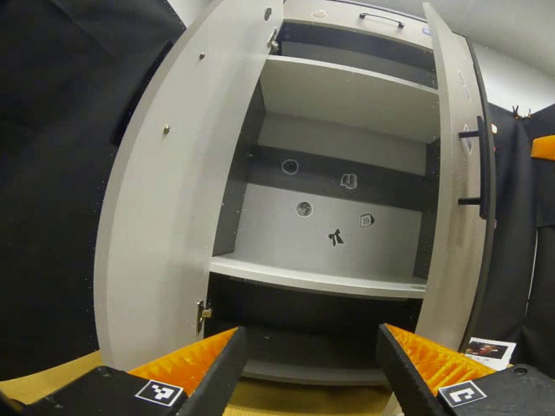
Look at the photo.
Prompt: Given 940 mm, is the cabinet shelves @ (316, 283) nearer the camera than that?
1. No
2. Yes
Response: 2. Yes

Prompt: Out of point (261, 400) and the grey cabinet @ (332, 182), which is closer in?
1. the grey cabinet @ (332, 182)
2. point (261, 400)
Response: 2. point (261, 400)

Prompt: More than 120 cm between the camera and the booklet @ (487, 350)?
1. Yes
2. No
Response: 2. No

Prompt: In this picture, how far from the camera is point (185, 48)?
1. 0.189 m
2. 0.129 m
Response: 1. 0.189 m

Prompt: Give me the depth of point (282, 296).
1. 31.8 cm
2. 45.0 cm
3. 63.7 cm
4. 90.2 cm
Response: 3. 63.7 cm

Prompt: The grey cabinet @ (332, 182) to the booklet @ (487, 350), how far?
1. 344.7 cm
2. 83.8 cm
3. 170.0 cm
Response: 2. 83.8 cm

